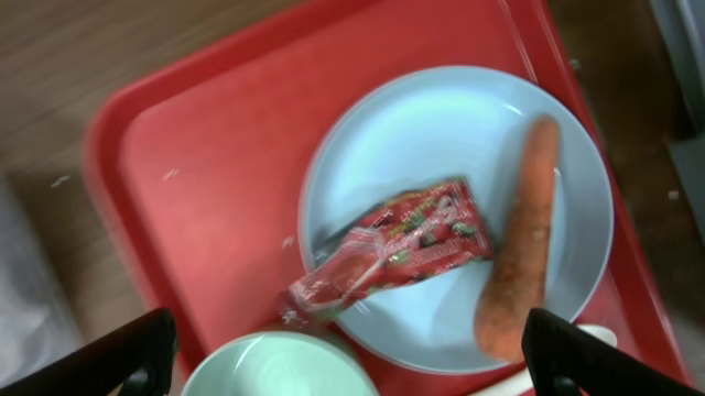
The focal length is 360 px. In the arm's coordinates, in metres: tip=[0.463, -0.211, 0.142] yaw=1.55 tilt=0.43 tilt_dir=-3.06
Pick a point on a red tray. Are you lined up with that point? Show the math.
Red tray: pixel (209, 165)
Where the gripper would land: (361, 250)
Offset right in the image ≈ -0.102 m
Offset up in the image ≈ 0.051 m
Image right, in the arm's axes = (cos(yaw), sin(yaw)) = (cos(1.55), sin(1.55)) = (0.021, 1.000)
Image up, in the arm's axes = (-sin(yaw), cos(yaw)) = (-1.000, 0.021)
Move = offset right × image right + offset up × image up = -0.102 × (0.021, 1.000) + 0.051 × (-1.000, 0.021) = (-0.053, -0.101) m
Target = tip + move = (0.463, -0.211) + (-0.053, -0.101) = (0.410, -0.312) m
Distance to move = √((-0.053)² + (-0.101)²) = 0.114 m
Lined up (within 0.02 m)? 0.114 ≥ 0.02, so no
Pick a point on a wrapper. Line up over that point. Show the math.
Wrapper: pixel (392, 252)
Where the gripper would land: (361, 250)
Offset right in the image ≈ 0.019 m
Offset up in the image ≈ -0.003 m
Image right, in the arm's axes = (cos(yaw), sin(yaw)) = (cos(1.55), sin(1.55)) = (0.021, 1.000)
Image up, in the arm's axes = (-sin(yaw), cos(yaw)) = (-1.000, 0.021)
Move = offset right × image right + offset up × image up = 0.019 × (0.021, 1.000) + (-0.003) × (-1.000, 0.021) = (0.003, 0.019) m
Target = tip + move = (0.463, -0.211) + (0.003, 0.019) = (0.466, -0.192) m
Distance to move = √(0.003² + 0.019²) = 0.019 m
Lined up to begin with (within 0.02 m)? 0.019 < 0.02, so yes
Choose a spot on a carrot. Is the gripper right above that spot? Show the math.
Carrot: pixel (519, 259)
Where the gripper would land: (361, 250)
Offset right in the image ≈ 0.091 m
Offset up in the image ≈ -0.003 m
Image right, in the arm's axes = (cos(yaw), sin(yaw)) = (cos(1.55), sin(1.55)) = (0.021, 1.000)
Image up, in the arm's axes = (-sin(yaw), cos(yaw)) = (-1.000, 0.021)
Move = offset right × image right + offset up × image up = 0.091 × (0.021, 1.000) + (-0.003) × (-1.000, 0.021) = (0.005, 0.091) m
Target = tip + move = (0.463, -0.211) + (0.005, 0.091) = (0.468, -0.120) m
Distance to move = √(0.005² + 0.091²) = 0.091 m
Lined up (within 0.02 m)? 0.091 ≥ 0.02, so no
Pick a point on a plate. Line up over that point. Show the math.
Plate: pixel (442, 131)
Where the gripper would land: (361, 250)
Offset right in the image ≈ 0.050 m
Offset up in the image ≈ 0.073 m
Image right, in the arm's axes = (cos(yaw), sin(yaw)) = (cos(1.55), sin(1.55)) = (0.021, 1.000)
Image up, in the arm's axes = (-sin(yaw), cos(yaw)) = (-1.000, 0.021)
Move = offset right × image right + offset up × image up = 0.050 × (0.021, 1.000) + 0.073 × (-1.000, 0.021) = (-0.072, 0.052) m
Target = tip + move = (0.463, -0.211) + (-0.072, 0.052) = (0.391, -0.159) m
Distance to move = √((-0.072)² + 0.052²) = 0.089 m
Lined up to begin with (within 0.02 m)? 0.089 ≥ 0.02, so no
